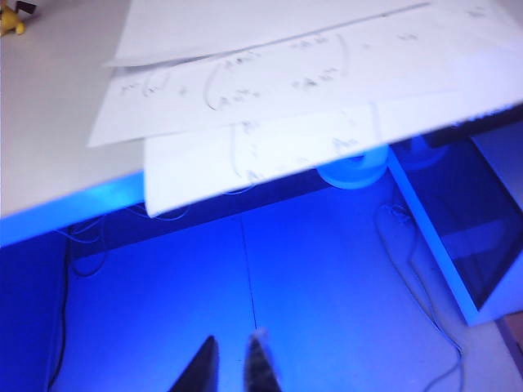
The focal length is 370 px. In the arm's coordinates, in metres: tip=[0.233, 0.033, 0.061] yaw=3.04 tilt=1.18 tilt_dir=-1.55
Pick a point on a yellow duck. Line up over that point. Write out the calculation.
Yellow duck: pixel (10, 20)
Where the gripper would land: (275, 370)
Error right in the image ≈ -0.238 m
Error up in the image ≈ 0.287 m
Image right, in the arm's axes = (cos(yaw), sin(yaw)) = (cos(3.04), sin(3.04)) = (-0.995, 0.101)
Image up, in the arm's axes = (-sin(yaw), cos(yaw)) = (-0.101, -0.995)
Move = error right × image right + error up × image up = -0.238 × (-0.995, 0.101) + 0.287 × (-0.101, -0.995) = (0.208, -0.310) m
Target = tip + move = (0.233, 0.033) + (0.208, -0.310) = (0.441, -0.277) m
Distance to move = √(0.208² + (-0.310)²) = 0.373 m
Already lined up (within 0.02 m)? 0.373 ≥ 0.02, so no
